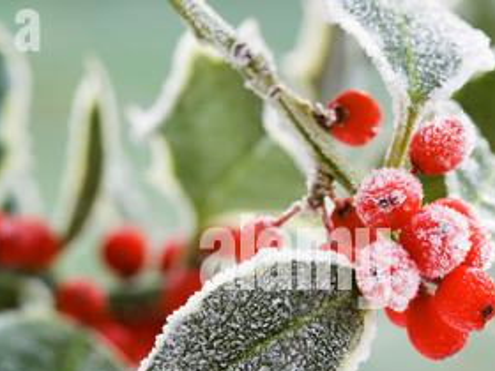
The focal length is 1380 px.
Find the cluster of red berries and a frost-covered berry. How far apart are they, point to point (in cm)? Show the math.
Cluster of red berries: at (421, 246), depth ≈ 17.8 cm
Frost-covered berry: at (437, 241), depth ≈ 17.5 cm
Difference across the image ≈ 0.2 cm
Depth difference = 17.8 - 17.5 = 0.3 cm
Total distance = √(difference across the image² + depth difference²) = √(0.2² + 0.3²) = 0.4 cm
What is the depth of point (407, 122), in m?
0.187
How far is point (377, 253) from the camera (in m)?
0.176
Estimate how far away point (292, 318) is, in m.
0.181
